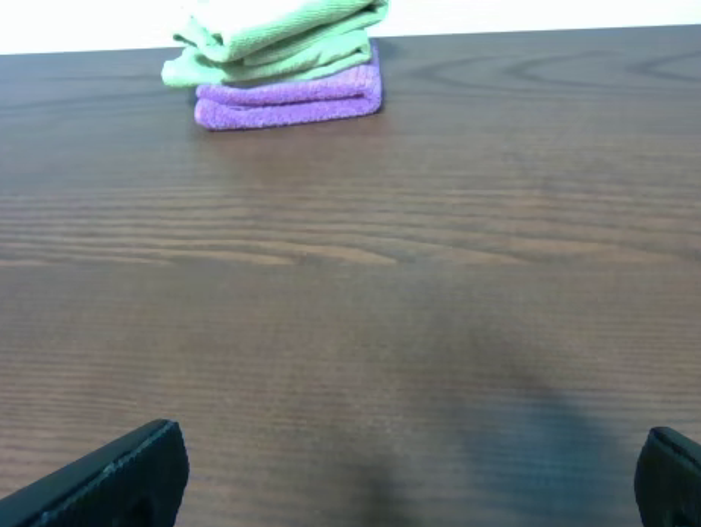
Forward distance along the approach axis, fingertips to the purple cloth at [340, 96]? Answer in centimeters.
Around 35.6cm to go.
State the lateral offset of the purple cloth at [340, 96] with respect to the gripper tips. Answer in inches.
From here, 2.2in to the left.
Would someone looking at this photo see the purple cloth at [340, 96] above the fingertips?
Yes.
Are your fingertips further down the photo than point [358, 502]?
No.
